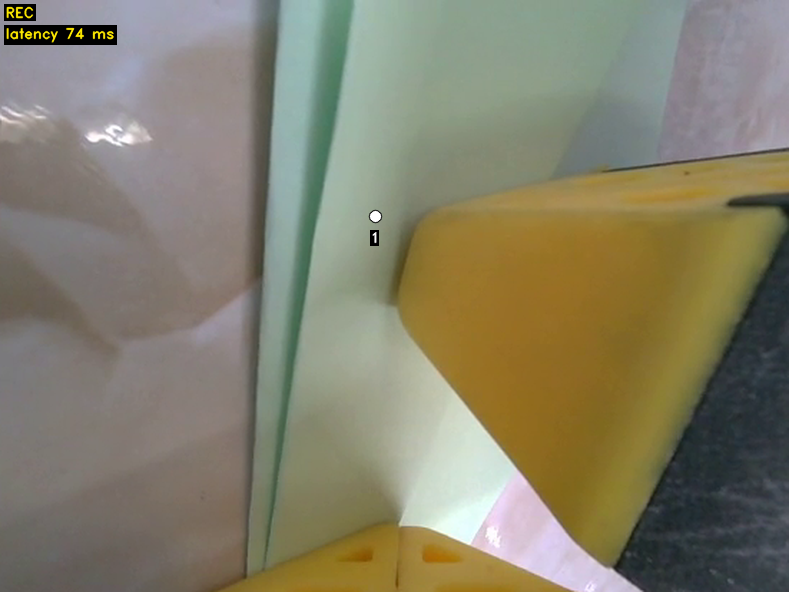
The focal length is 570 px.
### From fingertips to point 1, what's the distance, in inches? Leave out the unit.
2.2

